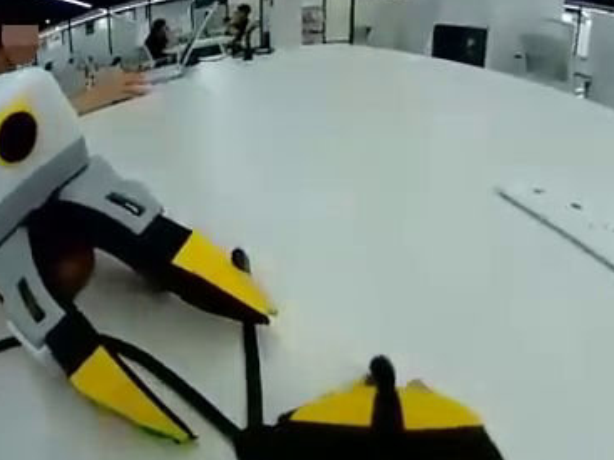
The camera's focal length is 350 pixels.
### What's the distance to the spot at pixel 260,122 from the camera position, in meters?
0.446

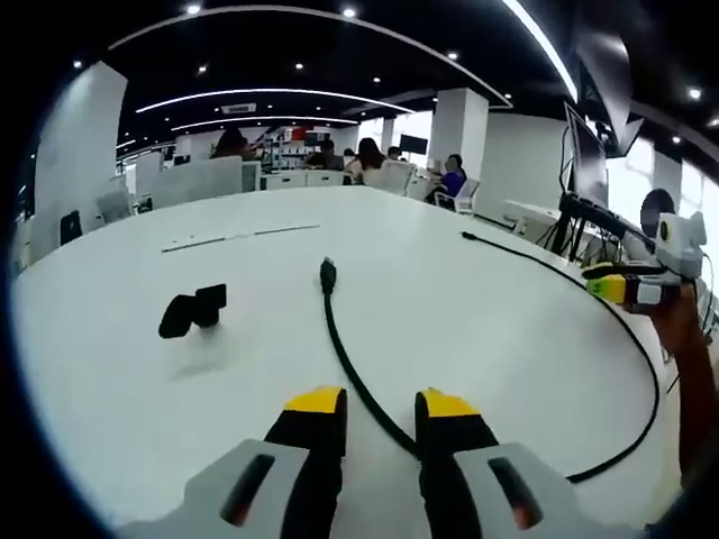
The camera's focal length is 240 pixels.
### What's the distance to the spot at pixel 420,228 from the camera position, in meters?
0.463

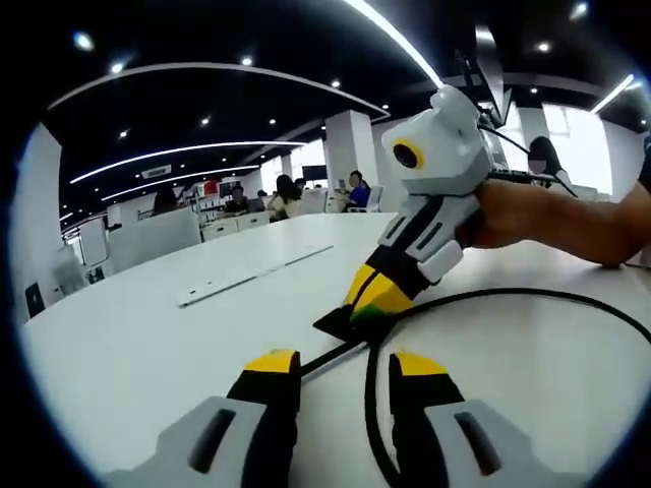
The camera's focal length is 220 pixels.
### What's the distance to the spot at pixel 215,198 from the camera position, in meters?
4.902

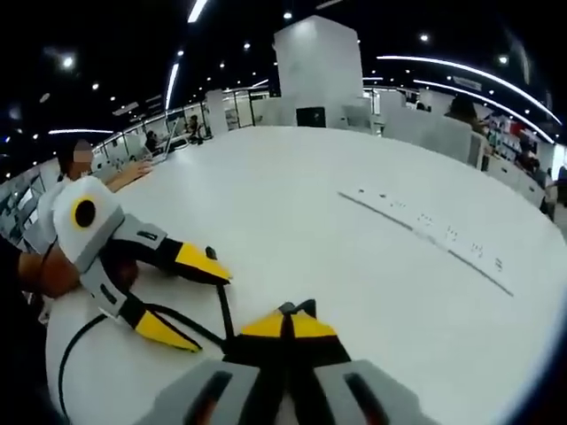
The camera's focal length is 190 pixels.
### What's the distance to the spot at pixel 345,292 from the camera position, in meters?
0.139

